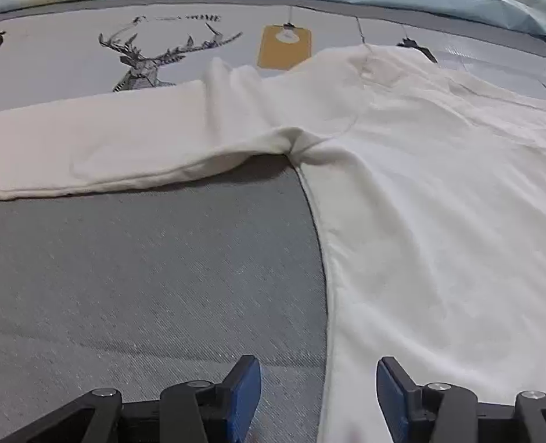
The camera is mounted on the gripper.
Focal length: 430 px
Point (x=349, y=229) or point (x=97, y=337): which one is nearer the camera? Point (x=97, y=337).
Point (x=344, y=375) or the white long-sleeved shirt at pixel (x=496, y=245): which one is nearer the camera? Point (x=344, y=375).
Point (x=27, y=193) or the grey bedspread at pixel (x=89, y=292): which one is nearer the camera? The grey bedspread at pixel (x=89, y=292).
Point (x=204, y=179) or point (x=107, y=285): which one is nearer the camera? Point (x=107, y=285).
Looking at this photo, what's the depth of point (x=157, y=242)? A rough figure will do. Approx. 282 mm.
Q: distance between the white long-sleeved shirt at pixel (x=496, y=245) and the grey bedspread at pixel (x=89, y=292)? A rough figure will do. Approx. 281 mm.
